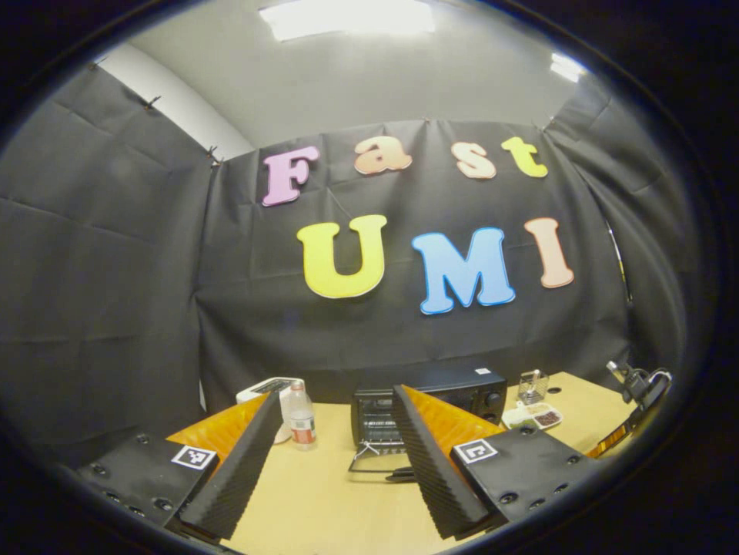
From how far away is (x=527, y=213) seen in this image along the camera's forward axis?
32.77 inches

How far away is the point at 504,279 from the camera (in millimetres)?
798

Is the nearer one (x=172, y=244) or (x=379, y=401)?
(x=379, y=401)

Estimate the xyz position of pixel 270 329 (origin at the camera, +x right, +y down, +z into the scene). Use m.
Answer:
(-0.373, 0.227, 0.864)

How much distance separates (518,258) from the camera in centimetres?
80.5

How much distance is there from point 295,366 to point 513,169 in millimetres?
1322

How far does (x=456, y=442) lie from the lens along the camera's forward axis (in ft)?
0.257

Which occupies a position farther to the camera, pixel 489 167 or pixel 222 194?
pixel 222 194

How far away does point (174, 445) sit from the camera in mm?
51

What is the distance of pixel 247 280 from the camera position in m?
0.919

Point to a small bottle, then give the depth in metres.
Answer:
(300, 416), 0.474 metres

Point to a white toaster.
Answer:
(262, 388)

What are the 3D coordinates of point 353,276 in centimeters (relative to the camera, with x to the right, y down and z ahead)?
(-5.5, -0.5, 87.2)

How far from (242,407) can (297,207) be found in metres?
1.011

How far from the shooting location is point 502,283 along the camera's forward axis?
0.797 metres

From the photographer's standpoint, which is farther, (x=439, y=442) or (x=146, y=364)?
(x=146, y=364)

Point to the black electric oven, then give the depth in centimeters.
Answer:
[443, 392], 45.2 centimeters

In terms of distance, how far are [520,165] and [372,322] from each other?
1.047m

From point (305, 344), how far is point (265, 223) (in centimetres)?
61.5

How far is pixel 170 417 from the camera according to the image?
53.1 centimetres
